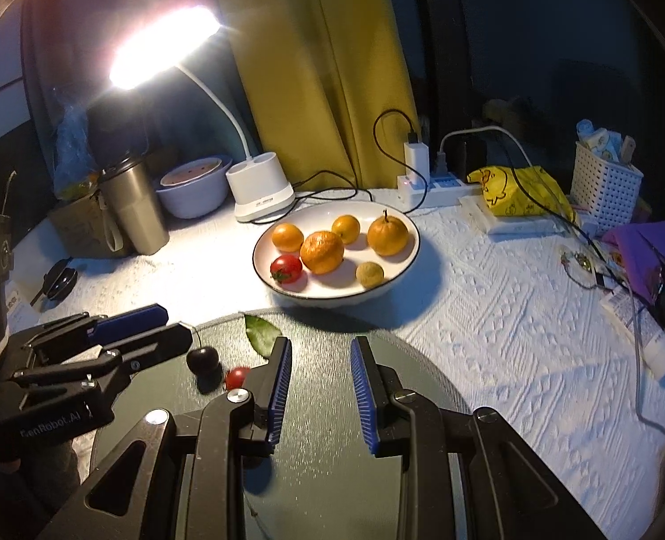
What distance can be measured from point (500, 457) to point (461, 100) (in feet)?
1.569

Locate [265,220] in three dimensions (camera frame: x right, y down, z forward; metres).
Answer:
(-0.102, -0.077, 0.407)

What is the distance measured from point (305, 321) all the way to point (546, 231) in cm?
32.6

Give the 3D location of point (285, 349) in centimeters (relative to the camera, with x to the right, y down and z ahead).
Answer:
(-2.0, 3.4, 11.2)

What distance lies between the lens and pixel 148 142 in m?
0.414

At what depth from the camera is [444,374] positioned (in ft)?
0.586

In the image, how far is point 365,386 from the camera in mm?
89

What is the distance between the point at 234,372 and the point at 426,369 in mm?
139

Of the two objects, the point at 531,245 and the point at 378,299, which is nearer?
the point at 378,299

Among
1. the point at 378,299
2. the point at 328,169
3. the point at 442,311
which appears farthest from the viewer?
the point at 328,169

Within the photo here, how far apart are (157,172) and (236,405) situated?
21.24 inches

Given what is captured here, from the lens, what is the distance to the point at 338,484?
129 millimetres

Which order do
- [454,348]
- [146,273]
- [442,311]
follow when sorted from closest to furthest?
[454,348] → [442,311] → [146,273]

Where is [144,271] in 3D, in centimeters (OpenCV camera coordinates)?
(-28.1, 0.2, 34.1)

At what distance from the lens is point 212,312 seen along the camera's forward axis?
26.5cm

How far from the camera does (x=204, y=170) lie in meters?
0.453

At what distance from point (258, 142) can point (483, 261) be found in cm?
40.6

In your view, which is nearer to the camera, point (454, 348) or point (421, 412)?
point (421, 412)

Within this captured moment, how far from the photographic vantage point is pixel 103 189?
0.286 meters

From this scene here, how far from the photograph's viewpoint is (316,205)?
353mm

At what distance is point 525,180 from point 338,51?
0.307 m

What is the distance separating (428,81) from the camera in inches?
13.96

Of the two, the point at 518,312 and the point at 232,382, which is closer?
the point at 232,382
